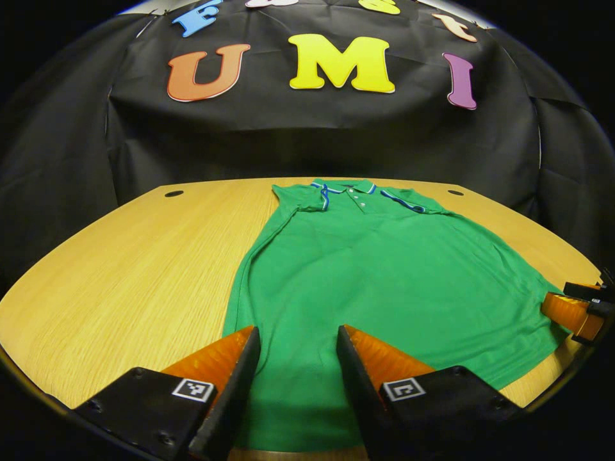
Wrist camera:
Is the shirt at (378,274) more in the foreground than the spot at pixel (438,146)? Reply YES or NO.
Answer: YES
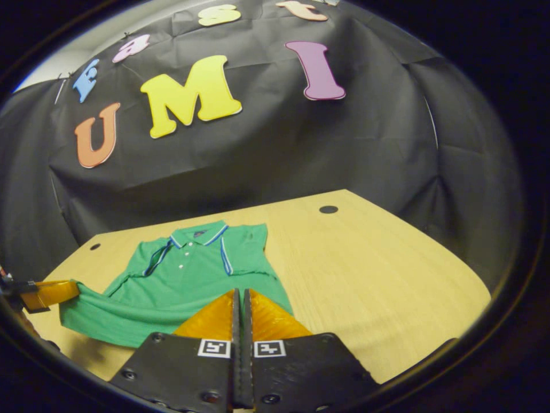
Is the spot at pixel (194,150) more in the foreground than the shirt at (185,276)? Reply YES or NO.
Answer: NO
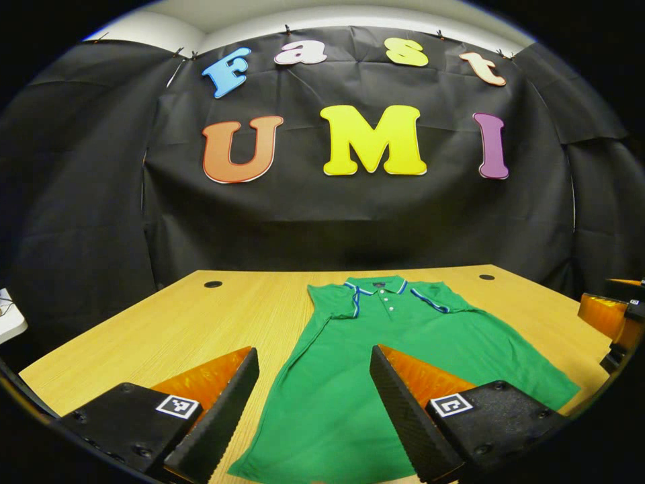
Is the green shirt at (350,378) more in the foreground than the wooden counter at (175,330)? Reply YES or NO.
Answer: YES
